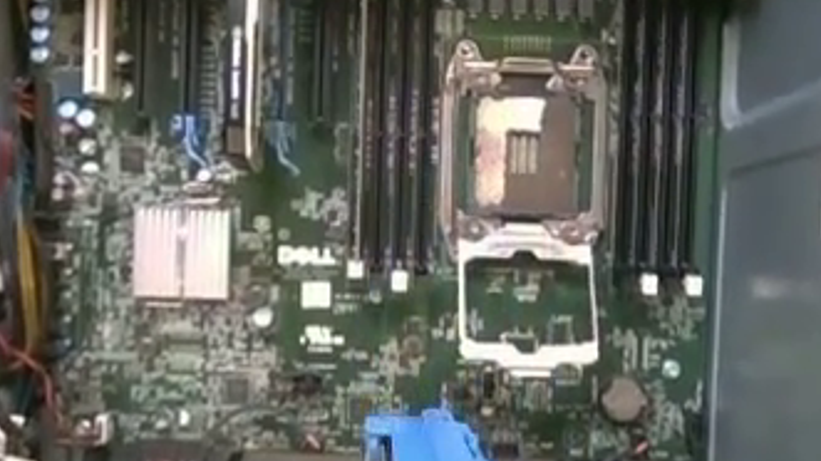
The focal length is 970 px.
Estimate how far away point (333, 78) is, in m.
0.45
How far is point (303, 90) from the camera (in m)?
0.45
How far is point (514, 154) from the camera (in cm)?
45.4
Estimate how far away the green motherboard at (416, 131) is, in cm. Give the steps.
True size ≈ 31.3 cm
Edge pixels: (42, 121), (712, 139)
Size in the image = √((712 - 42)² + (139 - 121)²) = 670 px
Distance = focal length · true size / size in the image = 970 · 31.3 / 670 = 45.3 cm
